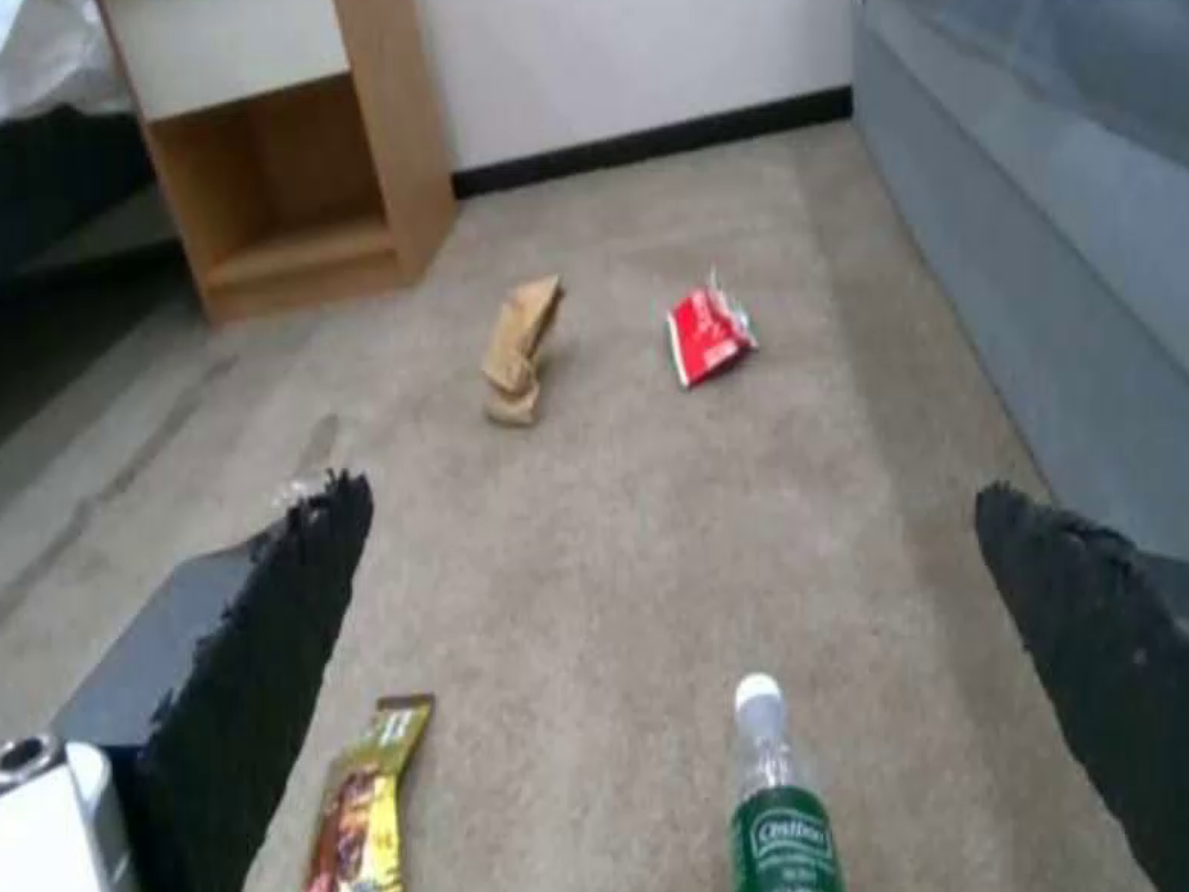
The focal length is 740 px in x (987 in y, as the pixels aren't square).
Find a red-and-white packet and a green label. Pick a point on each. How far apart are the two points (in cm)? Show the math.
Red-and-white packet: at (712, 334), depth ≈ 91.7 cm
Green label: at (782, 850), depth ≈ 39.1 cm
Difference in the image plane ≈ 30.0 cm
Depth difference = 91.7 - 39.1 = 52.6 cm
Distance = sqrt(difference in the image plane^2 + depth difference^2) = sqrt(30.0^2 + 52.6^2) = 60.6 cm
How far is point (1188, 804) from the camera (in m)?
0.08
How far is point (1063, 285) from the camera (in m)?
0.55
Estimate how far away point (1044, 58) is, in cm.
51.1
